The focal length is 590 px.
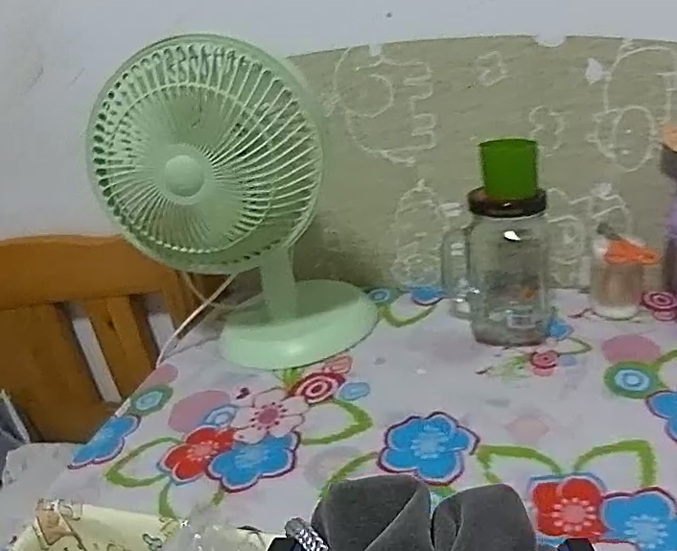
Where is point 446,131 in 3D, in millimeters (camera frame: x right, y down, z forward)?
(111, -158, 621)

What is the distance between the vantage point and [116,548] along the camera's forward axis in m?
0.275

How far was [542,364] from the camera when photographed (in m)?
0.496

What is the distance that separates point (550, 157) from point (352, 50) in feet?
0.794

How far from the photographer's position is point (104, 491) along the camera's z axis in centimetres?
44.1

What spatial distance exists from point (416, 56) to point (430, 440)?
15.67 inches

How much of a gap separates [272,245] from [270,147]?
0.313 feet

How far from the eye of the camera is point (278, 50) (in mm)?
639

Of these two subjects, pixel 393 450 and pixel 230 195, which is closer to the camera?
pixel 393 450

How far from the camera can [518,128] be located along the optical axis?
0.595 meters

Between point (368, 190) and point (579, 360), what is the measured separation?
308 mm

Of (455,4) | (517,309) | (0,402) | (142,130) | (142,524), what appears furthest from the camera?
(0,402)

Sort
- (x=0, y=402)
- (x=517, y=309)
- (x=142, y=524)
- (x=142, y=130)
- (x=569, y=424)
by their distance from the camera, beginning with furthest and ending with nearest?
(x=0, y=402)
(x=517, y=309)
(x=142, y=130)
(x=569, y=424)
(x=142, y=524)

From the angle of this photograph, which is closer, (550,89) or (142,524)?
(142,524)

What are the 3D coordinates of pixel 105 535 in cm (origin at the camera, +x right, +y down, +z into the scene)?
(-12.8, 12.8, 27.3)

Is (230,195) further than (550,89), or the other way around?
(550,89)

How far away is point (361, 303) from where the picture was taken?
2.059ft

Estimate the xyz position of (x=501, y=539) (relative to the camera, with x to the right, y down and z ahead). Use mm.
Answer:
(28, 46, 93)

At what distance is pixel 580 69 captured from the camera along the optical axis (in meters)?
0.549

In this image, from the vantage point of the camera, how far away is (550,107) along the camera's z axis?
0.575 metres

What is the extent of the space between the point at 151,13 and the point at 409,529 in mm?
723

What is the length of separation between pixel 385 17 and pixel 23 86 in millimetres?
529

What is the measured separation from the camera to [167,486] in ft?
1.421
